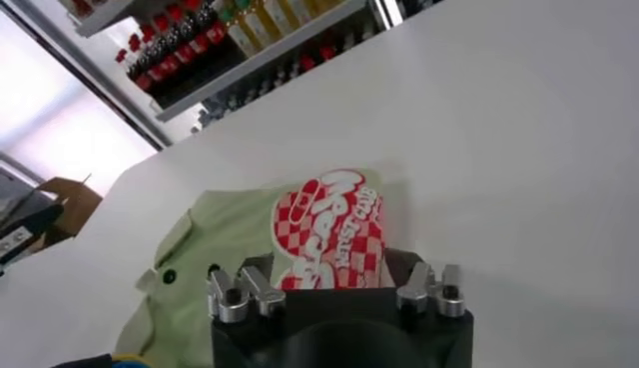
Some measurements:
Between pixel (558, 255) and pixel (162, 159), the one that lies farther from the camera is pixel (162, 159).
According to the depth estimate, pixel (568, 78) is 27.9cm from the camera.
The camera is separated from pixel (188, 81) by 120.3cm.
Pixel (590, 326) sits 17.2cm from the camera.
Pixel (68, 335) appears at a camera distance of 43.7cm.
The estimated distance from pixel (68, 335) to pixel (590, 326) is 56.2cm.
